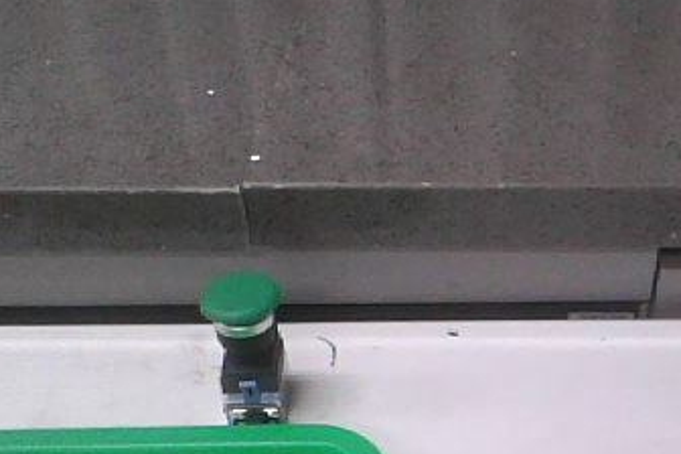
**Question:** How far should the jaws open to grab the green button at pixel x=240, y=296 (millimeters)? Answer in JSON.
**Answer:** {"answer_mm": 37}

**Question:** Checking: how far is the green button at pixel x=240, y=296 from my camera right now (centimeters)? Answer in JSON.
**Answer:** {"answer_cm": 47.9}

